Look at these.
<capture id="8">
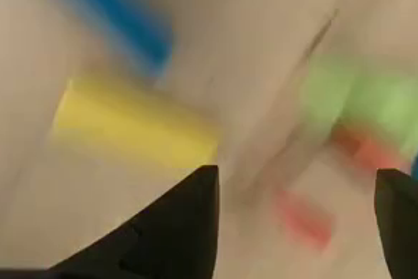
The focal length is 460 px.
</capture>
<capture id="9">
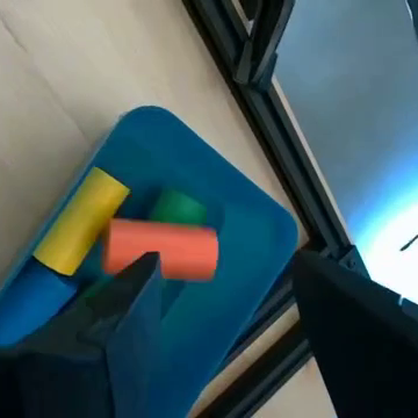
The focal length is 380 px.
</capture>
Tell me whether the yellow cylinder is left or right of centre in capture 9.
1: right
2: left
2: left
